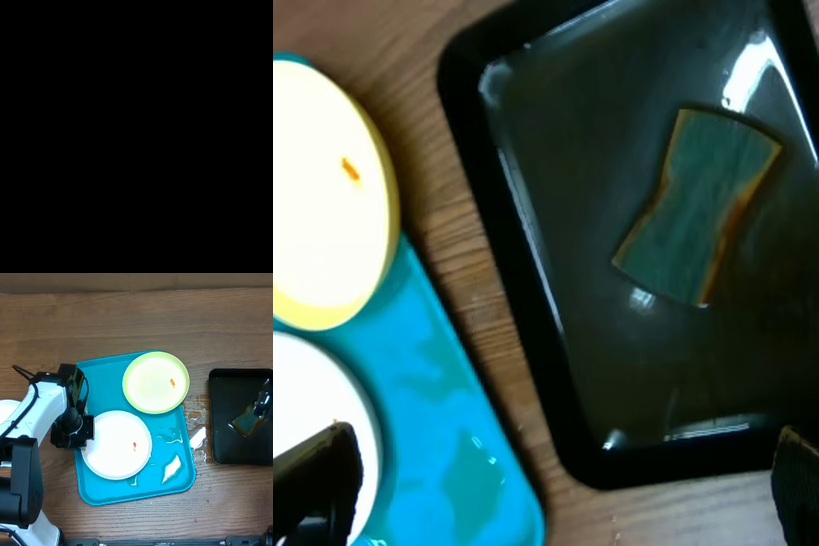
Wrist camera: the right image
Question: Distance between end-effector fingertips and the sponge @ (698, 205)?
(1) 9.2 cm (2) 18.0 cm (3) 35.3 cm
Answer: (2)

